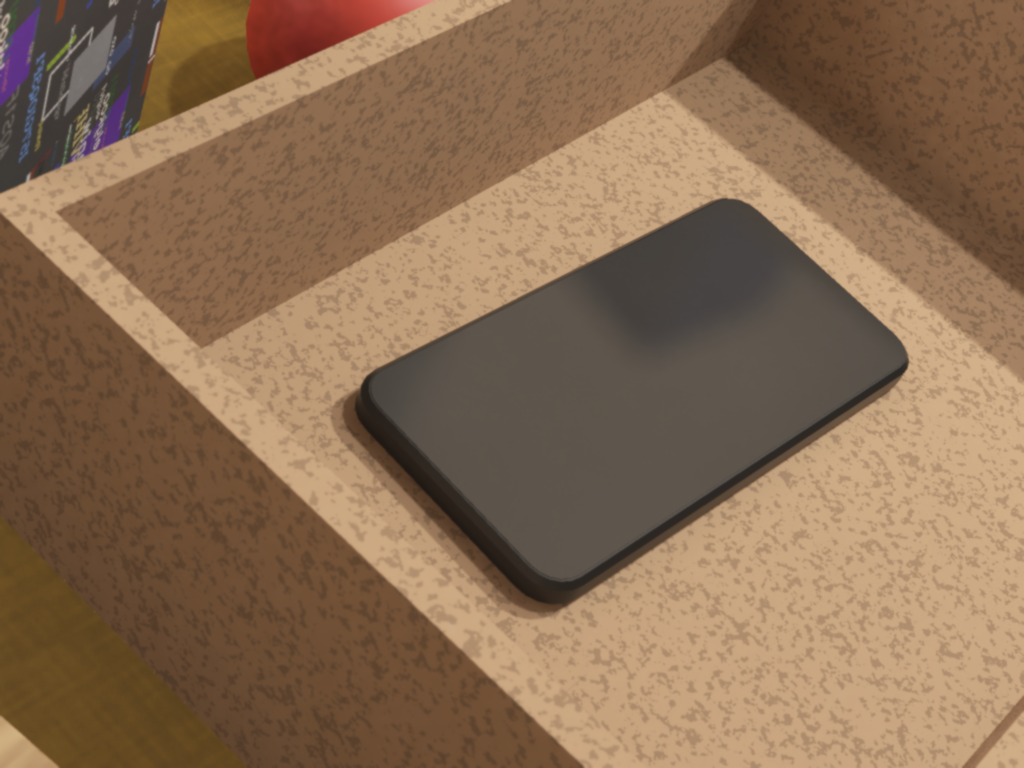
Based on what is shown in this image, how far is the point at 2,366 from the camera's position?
14.53 inches

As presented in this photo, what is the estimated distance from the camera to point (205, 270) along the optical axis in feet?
1.35

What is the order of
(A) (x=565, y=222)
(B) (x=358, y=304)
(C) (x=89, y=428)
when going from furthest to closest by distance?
(A) (x=565, y=222)
(B) (x=358, y=304)
(C) (x=89, y=428)

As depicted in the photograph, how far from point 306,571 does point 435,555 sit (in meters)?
0.09

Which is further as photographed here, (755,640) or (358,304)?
(358,304)

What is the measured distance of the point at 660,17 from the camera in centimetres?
51.6

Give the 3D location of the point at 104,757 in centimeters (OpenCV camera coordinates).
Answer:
(-7.7, 7.1, 36.7)

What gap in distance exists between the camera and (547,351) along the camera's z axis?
1.509ft

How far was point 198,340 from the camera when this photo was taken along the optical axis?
0.43m

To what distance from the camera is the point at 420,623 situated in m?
0.32

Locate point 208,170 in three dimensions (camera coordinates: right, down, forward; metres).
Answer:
(-0.060, -0.042, 0.384)

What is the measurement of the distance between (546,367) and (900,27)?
171 mm

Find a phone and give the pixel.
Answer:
[629, 395]

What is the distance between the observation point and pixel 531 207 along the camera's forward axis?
0.51 metres

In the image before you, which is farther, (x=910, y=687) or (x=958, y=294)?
(x=958, y=294)

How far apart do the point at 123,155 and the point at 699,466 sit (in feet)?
0.52

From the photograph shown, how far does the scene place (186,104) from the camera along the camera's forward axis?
1.622 ft

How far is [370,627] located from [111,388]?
0.07 m
